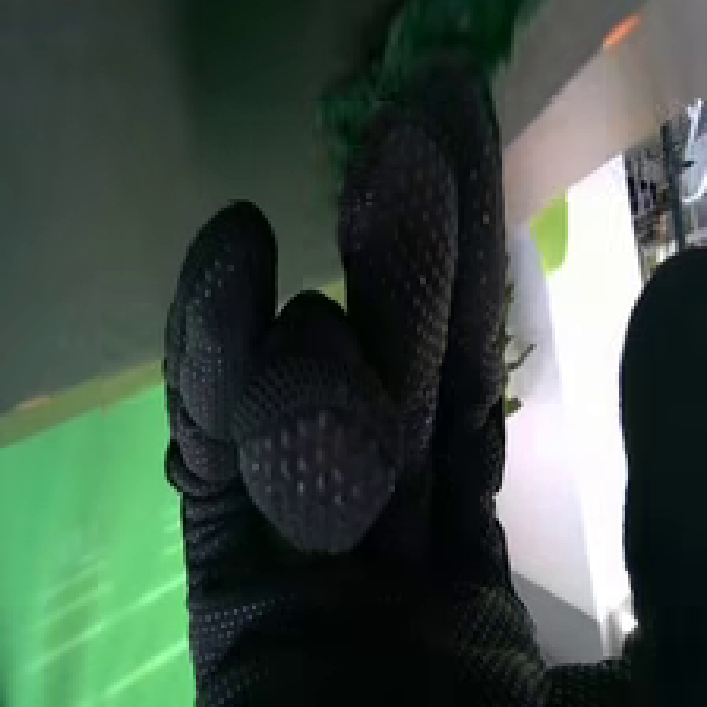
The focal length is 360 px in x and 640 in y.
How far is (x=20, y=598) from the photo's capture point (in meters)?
1.00

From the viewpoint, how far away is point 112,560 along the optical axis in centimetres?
104.9

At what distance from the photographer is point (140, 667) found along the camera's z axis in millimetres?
1050

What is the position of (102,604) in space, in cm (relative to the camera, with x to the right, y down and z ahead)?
(-74.8, 41.9, 103.8)

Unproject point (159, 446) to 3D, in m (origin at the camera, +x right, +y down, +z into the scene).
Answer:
(-0.606, 0.164, 1.087)

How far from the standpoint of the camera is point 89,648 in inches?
40.41

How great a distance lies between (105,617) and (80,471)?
0.826 feet

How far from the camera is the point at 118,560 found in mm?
1052

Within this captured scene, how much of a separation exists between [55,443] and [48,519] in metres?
0.12

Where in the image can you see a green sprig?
(424, 48)

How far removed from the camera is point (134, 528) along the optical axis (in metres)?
1.06

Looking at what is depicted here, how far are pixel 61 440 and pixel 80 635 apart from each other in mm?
324

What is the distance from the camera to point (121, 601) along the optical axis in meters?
1.05

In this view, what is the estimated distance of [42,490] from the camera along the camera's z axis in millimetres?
1025

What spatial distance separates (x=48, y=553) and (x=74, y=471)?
0.469 ft
